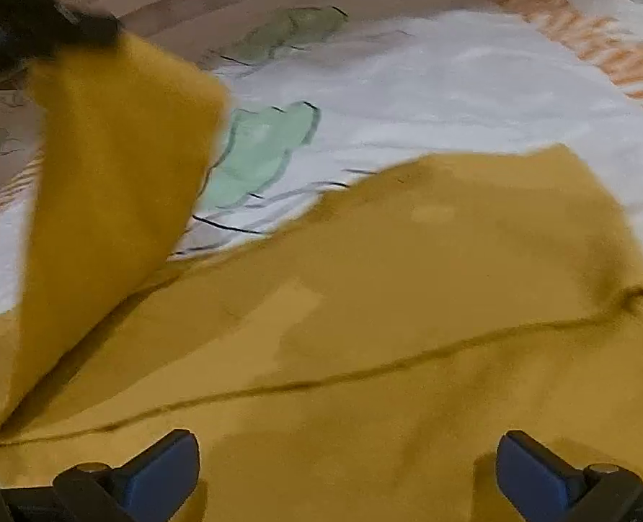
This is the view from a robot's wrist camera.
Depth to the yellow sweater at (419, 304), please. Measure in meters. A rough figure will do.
0.22 m.
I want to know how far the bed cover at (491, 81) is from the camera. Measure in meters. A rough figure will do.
0.44 m.
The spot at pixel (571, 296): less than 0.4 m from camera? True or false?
True.
